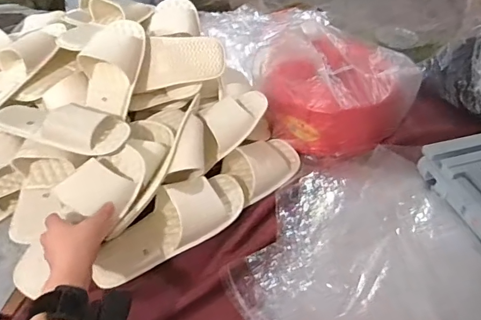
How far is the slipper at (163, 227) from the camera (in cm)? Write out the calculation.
Edges: (93, 271), (243, 189)
True size across the line of sight ≈ 26.3 cm
Apparent size = √((243 - 93)² + (271 - 189)²) = 171 px
Focal length ≈ 410 px
Distance from the camera = focal length × true size / apparent size = 410 × 26.3 / 171 = 63.1 cm
